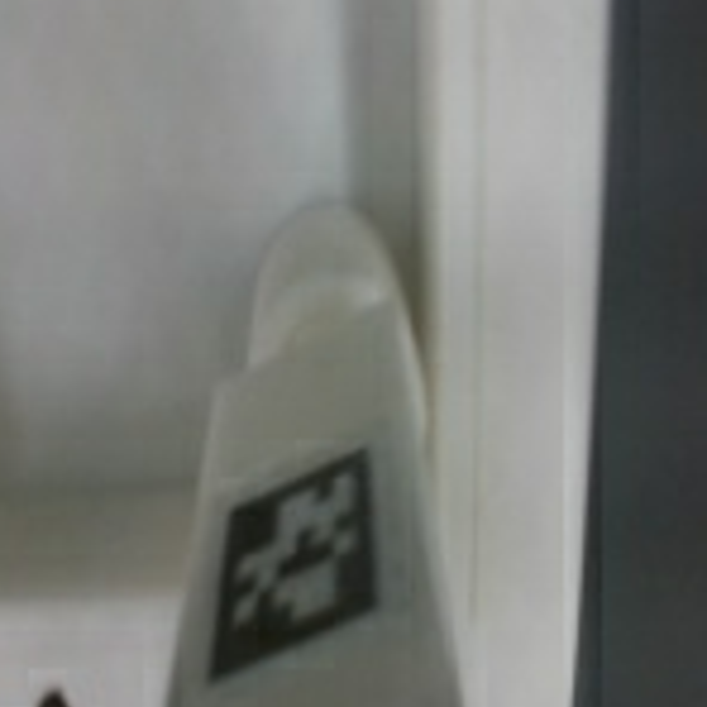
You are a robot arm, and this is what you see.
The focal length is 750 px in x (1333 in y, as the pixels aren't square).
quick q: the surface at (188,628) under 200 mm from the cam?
yes
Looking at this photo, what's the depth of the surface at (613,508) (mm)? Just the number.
174
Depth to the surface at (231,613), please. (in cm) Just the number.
9.0
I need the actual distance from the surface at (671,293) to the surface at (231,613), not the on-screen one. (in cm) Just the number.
11.4
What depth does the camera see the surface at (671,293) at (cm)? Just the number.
16.4
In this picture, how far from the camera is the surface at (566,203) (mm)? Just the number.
129
